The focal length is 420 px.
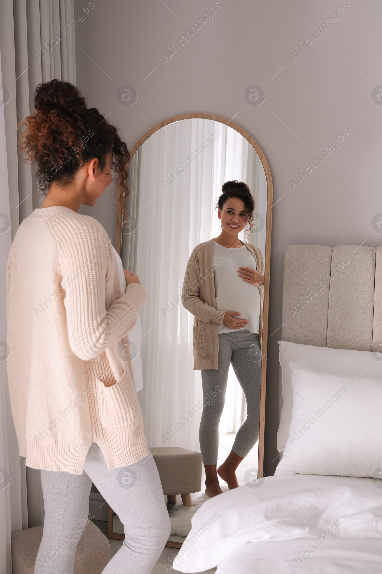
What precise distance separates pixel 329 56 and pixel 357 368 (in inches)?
53.1

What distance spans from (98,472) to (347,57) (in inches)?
74.5

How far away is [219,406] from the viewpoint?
6.23 feet

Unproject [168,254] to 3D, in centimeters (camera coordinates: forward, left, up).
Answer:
(200, 11, 15)

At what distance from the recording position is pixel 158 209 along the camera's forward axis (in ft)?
6.65

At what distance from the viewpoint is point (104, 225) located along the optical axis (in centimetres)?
219

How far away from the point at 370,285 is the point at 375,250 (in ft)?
0.50

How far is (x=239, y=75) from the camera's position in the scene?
196 cm

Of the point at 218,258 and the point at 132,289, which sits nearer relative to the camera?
the point at 132,289

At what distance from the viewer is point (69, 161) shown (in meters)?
1.12

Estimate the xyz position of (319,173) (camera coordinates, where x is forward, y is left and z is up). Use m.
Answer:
(1.89, -0.58, 0.51)

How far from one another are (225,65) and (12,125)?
102 cm

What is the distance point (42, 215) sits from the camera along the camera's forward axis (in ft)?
3.54

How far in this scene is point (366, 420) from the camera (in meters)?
1.39

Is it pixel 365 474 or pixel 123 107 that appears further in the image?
pixel 123 107

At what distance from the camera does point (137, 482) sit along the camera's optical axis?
3.60ft

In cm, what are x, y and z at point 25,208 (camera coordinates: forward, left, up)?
(168, 66, 31)

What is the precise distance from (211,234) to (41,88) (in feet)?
3.16

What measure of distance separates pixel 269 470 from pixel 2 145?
1.75 m

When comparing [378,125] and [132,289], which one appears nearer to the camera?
[132,289]

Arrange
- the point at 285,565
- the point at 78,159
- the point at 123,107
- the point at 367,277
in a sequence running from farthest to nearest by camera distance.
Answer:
1. the point at 123,107
2. the point at 367,277
3. the point at 78,159
4. the point at 285,565

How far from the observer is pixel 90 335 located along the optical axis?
1.01 meters

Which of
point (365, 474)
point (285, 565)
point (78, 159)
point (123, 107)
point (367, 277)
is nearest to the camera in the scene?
point (285, 565)
